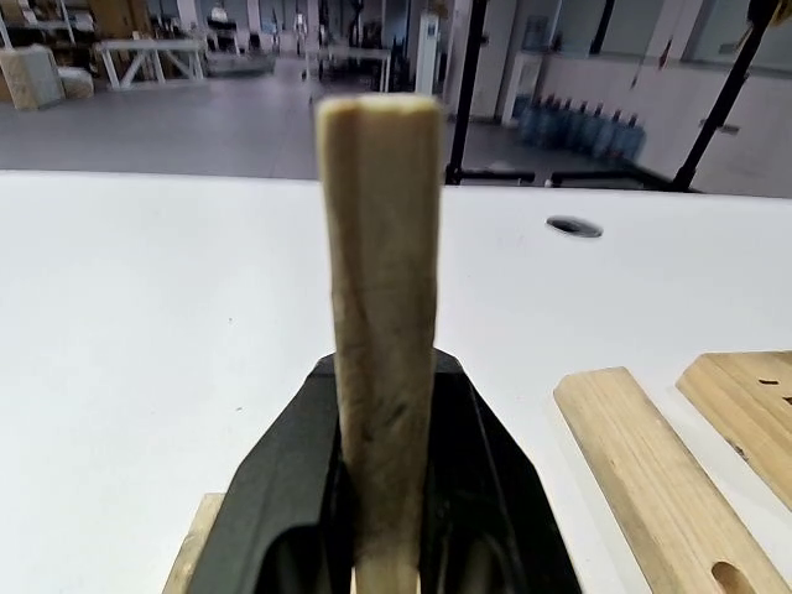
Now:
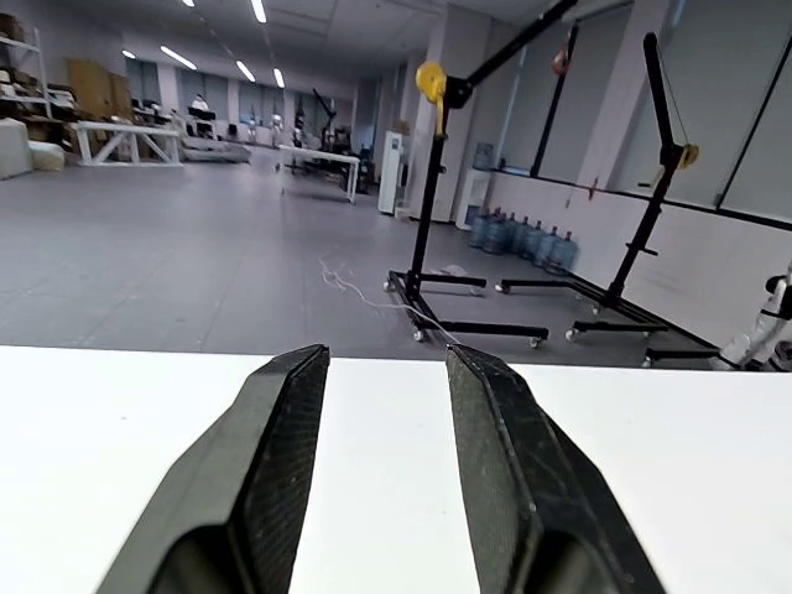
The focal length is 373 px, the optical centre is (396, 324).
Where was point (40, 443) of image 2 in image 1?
[84, 231]
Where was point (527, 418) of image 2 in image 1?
on the gripper
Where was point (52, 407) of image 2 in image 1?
[94, 210]
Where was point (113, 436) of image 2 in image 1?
[151, 228]
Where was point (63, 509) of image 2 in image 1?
[108, 268]
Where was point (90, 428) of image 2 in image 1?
[130, 223]
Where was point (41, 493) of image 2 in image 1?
[87, 259]
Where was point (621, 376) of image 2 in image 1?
[684, 200]
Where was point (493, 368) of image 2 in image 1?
on the gripper
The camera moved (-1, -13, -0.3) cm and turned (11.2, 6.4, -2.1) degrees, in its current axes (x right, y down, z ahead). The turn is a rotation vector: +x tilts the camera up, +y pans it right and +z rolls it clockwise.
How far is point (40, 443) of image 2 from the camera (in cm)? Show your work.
In image 1: (84, 231)
Lens distortion: small
Corrected for the turn = (84, 231) rotated by (-11.2, -6.4, 2.1) degrees = (21, 287)
Disparity in y = 287 - 443 = -156 px
Pixels from centre = 287 - 324 = -37 px
Depth = (focal length * move down - pixels from centre * move ahead) / disparity = (373 * (-13) - (-37) * (-0.3)) / (-156) = (-4849 - 11.1) / (-156) = -4860.1 / (-156) = 31.2 cm
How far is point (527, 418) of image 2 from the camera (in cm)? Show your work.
In image 1: it moves with the camera, so can't triangulate
Depth ≈ 6.4 cm
